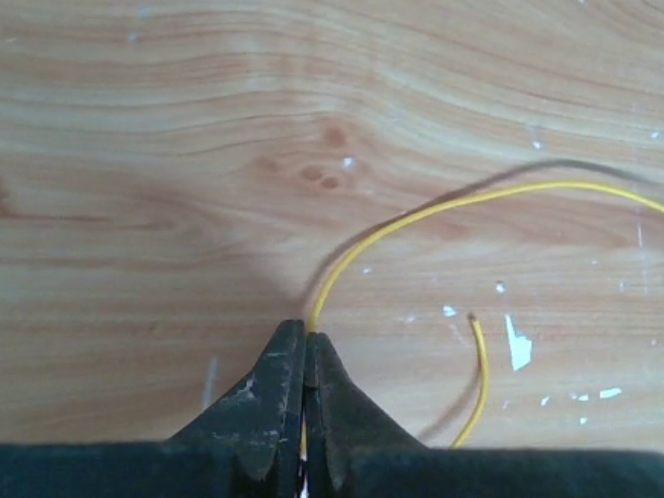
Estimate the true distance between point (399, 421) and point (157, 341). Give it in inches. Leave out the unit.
2.8

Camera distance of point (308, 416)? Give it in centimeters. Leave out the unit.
9.0

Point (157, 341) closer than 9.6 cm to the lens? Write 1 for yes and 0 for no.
0

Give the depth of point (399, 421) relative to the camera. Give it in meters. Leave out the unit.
0.166

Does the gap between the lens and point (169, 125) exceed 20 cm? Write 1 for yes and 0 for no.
0

